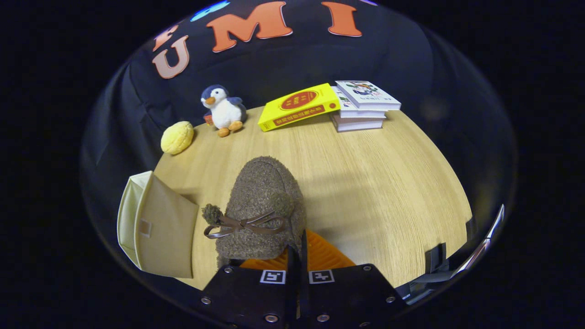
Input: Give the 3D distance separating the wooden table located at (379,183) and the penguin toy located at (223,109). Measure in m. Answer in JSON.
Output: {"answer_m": 0.544}
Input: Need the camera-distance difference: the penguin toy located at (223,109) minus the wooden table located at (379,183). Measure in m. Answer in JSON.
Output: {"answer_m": 0.149}
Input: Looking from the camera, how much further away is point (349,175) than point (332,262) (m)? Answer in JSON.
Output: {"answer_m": 0.239}
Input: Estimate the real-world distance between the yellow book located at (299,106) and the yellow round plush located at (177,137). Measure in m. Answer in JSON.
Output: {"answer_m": 0.490}
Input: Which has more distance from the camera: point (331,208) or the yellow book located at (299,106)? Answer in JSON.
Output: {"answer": "yellow book located at (299,106)"}
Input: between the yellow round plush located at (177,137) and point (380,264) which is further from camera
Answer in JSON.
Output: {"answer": "yellow round plush located at (177,137)"}
